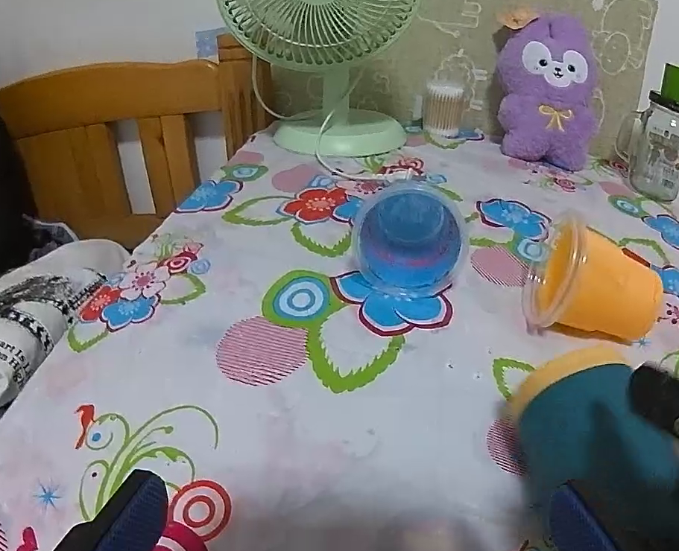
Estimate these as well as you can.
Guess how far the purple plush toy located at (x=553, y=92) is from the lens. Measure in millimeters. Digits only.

511

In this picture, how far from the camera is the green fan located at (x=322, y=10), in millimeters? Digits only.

413

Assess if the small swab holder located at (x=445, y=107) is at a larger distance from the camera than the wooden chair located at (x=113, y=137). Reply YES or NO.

NO.

